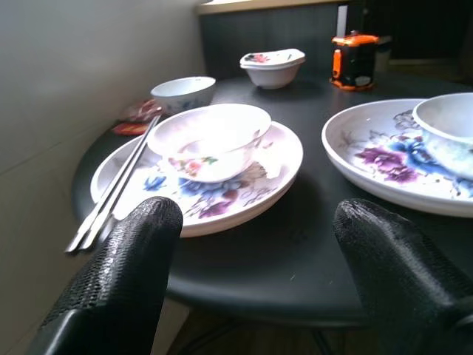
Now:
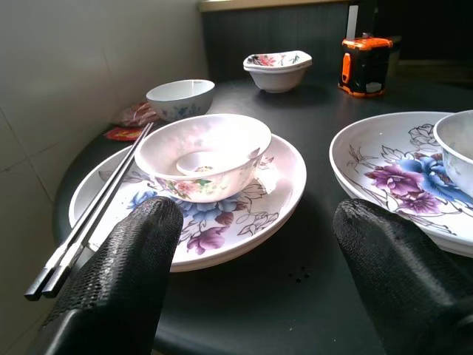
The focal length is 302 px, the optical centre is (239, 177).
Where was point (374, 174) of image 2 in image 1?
[363, 155]
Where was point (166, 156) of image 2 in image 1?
[176, 142]
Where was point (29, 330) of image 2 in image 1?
[45, 315]
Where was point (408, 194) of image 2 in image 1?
[393, 169]
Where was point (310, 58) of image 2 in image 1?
[303, 55]
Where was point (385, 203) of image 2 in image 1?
[372, 177]
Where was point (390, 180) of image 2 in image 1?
[377, 158]
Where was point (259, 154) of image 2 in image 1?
[260, 136]
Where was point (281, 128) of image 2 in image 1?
[278, 119]
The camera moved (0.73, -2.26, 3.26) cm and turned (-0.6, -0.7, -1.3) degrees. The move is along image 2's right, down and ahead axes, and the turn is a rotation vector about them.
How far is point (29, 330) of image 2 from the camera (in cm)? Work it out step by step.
Same point in image 1: (45, 315)
Lens distortion: small
Without the rotation = (45, 315) rotated by (0.6, 0.7, 1.3) degrees = (48, 306)
Disparity in y = 306 - 330 = -24 px
Pixels from centre = 306 - 177 = 129 px
Depth = (focal length * move down - pixels from centre * move ahead) / disparity = (302 * (-2.26) - 129 * 3.26) / (-24) = (-682.52 - 420.54) / (-24) = -1103.06 / (-24) = 46.0 cm
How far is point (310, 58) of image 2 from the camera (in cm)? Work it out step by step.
Same point in image 1: (303, 55)
Lens distortion: small
Without the rotation = (303, 55) rotated by (0.6, 0.7, 1.3) degrees = (310, 53)
Disparity in y = 53 - 58 = -5 px, too small to triangulate
Depth by eye: about 57.1 cm
